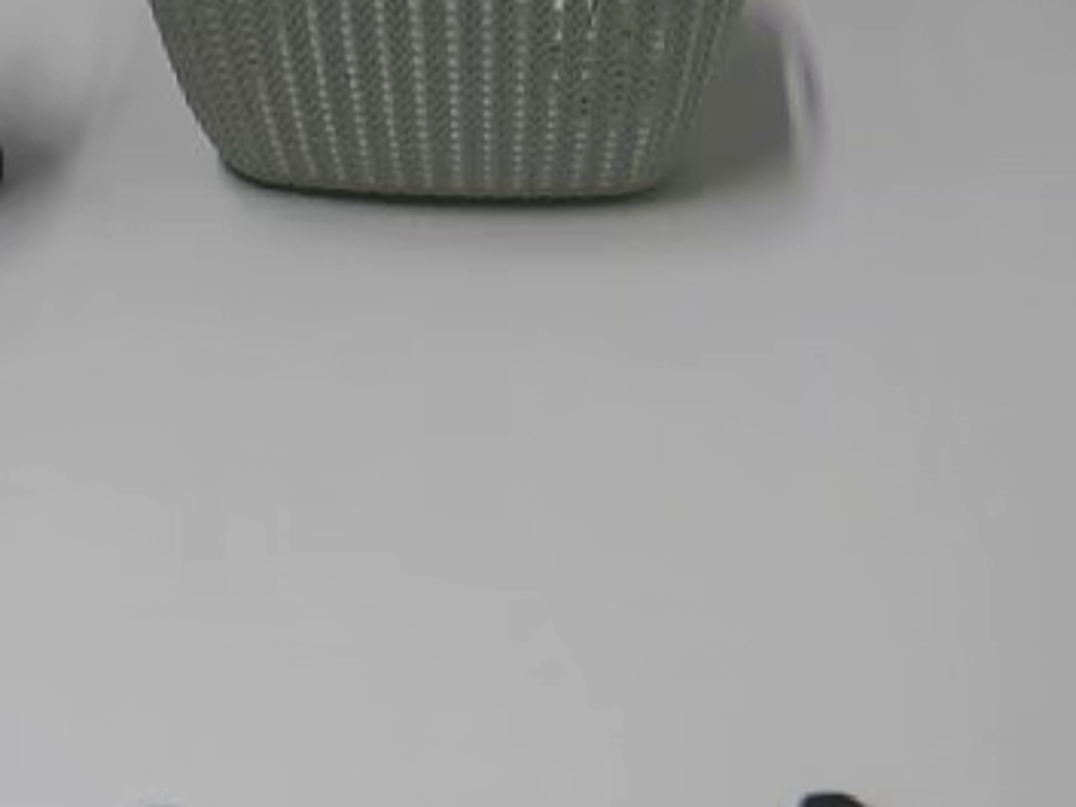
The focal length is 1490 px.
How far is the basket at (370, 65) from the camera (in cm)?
47.5
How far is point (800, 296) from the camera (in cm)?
48.4
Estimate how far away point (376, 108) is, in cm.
47.9
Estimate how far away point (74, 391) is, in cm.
45.9
